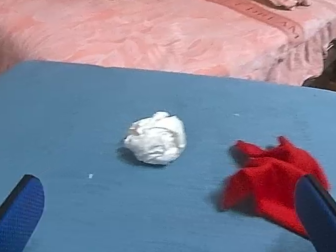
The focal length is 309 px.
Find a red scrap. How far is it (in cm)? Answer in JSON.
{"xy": [268, 181], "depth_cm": 23.5}
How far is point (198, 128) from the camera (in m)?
0.35
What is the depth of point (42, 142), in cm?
31.0
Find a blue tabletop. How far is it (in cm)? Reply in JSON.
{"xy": [76, 245], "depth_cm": 21.2}
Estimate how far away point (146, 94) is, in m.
0.40
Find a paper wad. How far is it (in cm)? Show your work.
Location: (155, 137)
Endpoints: (137, 159), (177, 116)
Size in pixels = √((177 - 137)² + (159 - 116)²) = 59 px
Physical size ≈ 5.5 cm
Distance = focal length × physical size / size in pixels = 309 × 5.5 / 59 = 28.8 cm
